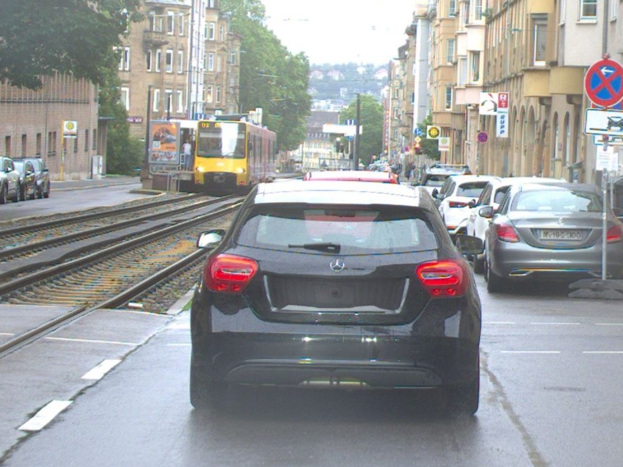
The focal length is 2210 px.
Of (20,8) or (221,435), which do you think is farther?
(20,8)

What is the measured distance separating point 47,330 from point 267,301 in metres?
6.79

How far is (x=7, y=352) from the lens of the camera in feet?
55.6

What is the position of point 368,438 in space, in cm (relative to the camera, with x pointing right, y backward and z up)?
(33, -1263, -117)

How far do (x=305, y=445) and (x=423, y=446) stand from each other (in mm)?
701

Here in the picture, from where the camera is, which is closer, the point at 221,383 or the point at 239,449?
the point at 239,449

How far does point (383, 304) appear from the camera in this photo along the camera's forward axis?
1276 centimetres

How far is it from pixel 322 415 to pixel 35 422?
64.9 inches

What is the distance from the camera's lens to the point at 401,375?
1265 centimetres

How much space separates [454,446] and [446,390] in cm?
51

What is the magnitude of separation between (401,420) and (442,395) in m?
0.28

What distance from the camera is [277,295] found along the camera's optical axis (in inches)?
502

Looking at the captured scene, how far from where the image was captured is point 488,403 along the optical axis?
12796 millimetres

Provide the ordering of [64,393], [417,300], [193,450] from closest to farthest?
[193,450], [417,300], [64,393]

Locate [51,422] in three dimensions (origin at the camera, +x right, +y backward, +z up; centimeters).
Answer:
(-149, -1276, -107)

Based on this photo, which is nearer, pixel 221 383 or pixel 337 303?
pixel 221 383

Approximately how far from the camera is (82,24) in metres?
63.9

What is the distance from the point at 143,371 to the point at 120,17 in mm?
51311

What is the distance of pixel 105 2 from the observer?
66104 mm

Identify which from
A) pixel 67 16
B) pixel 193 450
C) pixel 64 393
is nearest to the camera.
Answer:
pixel 193 450

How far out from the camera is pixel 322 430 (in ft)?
41.6

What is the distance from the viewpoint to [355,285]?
12714 millimetres

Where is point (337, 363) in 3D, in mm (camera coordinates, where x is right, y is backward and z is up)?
(148, -12698, -742)
